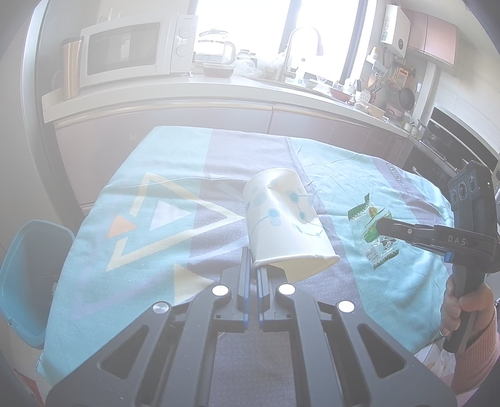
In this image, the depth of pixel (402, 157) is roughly 1245 millimetres.
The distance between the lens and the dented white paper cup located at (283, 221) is 117 millimetres.
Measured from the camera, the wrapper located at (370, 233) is 173 millimetres away.
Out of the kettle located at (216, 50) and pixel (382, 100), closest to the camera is the kettle located at (216, 50).
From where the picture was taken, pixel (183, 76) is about 540 millimetres away.
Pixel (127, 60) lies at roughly 420 millimetres from the camera.
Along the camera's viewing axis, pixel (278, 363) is 107 millimetres out.
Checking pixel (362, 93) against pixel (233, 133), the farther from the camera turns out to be pixel (362, 93).
